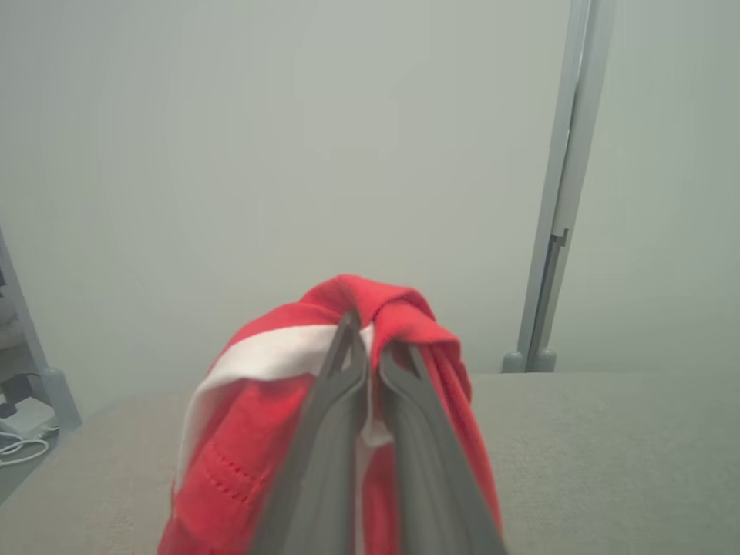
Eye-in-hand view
Estimate the true distance between the spot at (65, 245) and the spot at (287, 153). 430mm.
Length of the straight line joining the spot at (698, 480) and the spot at (306, 73)? 696mm.
Depth order question: does the spot at (698, 480) come after the spot at (306, 73) going away from the camera? Return a boolean. False
